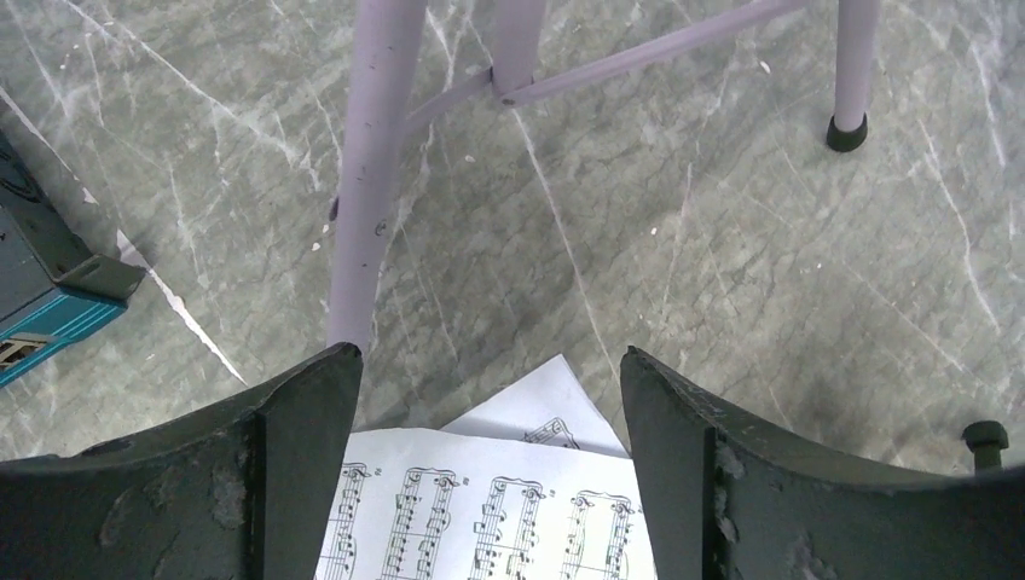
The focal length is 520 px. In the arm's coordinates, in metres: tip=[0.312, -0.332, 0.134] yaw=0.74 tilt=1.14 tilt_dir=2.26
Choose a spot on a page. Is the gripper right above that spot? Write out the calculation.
Page: at (475, 508)
Spot straight below the gripper: (476, 384)
Error right in the image ≈ 0.001 m
Error up in the image ≈ -0.058 m
Image right, in the arm's axes = (cos(yaw), sin(yaw)) = (cos(0.74), sin(0.74)) = (0.738, 0.674)
Image up, in the arm's axes = (-sin(yaw), cos(yaw)) = (-0.674, 0.738)
Move = error right × image right + error up × image up = 0.001 × (0.738, 0.674) + (-0.058) × (-0.674, 0.738) = (0.040, -0.042) m
Goal = tip + move = (0.312, -0.332) + (0.040, -0.042) = (0.352, -0.374) m
Distance to move = √(0.040² + (-0.042)²) = 0.058 m
Lined up (within 0.02 m)? 0.058 ≥ 0.02, so no
